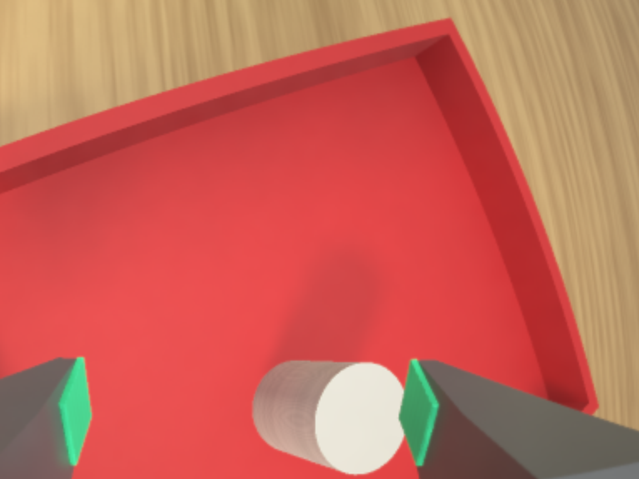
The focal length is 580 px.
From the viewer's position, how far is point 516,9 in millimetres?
349

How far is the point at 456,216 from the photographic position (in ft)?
0.912

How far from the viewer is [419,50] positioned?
0.274 meters

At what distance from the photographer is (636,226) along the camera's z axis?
380 millimetres

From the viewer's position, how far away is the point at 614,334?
344mm

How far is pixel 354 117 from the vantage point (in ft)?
0.840

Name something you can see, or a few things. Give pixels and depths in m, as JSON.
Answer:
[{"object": "tray", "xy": [234, 286], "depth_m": 0.213}, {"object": "cylinder", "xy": [331, 413], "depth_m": 0.173}]

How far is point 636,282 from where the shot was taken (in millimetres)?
369
